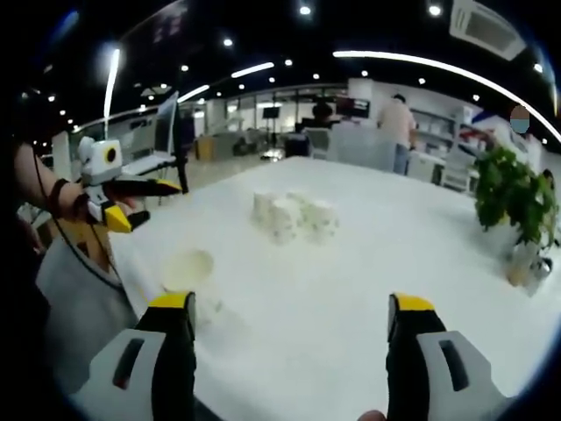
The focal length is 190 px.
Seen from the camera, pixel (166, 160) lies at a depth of 51.7 cm.
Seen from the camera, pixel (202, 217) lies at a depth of 47.7 cm.
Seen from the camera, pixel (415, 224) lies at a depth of 44.8 cm.
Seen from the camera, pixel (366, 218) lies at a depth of 48.0 cm.
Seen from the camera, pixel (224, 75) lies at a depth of 393.6 cm.
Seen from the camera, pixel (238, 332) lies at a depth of 20.1 cm.
